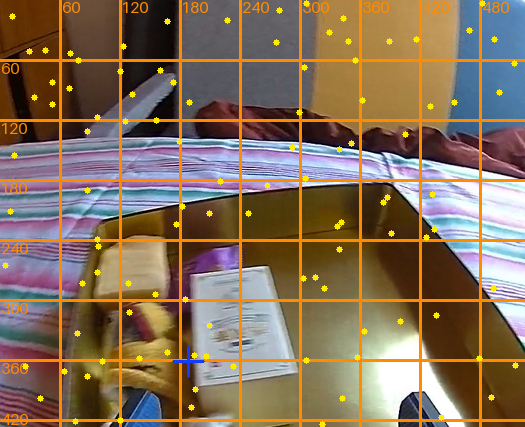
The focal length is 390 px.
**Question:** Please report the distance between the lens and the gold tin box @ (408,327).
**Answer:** 28 cm

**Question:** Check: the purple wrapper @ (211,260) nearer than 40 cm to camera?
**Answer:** Yes

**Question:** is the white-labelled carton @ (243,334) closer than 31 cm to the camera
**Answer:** Yes

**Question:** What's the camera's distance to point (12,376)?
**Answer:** 24 cm

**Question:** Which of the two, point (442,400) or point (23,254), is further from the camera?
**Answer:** Point (23,254)

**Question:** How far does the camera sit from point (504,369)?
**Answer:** 21 cm

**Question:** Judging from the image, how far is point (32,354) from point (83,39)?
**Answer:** 135 cm

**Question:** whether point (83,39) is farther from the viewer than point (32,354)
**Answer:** Yes

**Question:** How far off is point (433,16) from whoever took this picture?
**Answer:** 90 cm

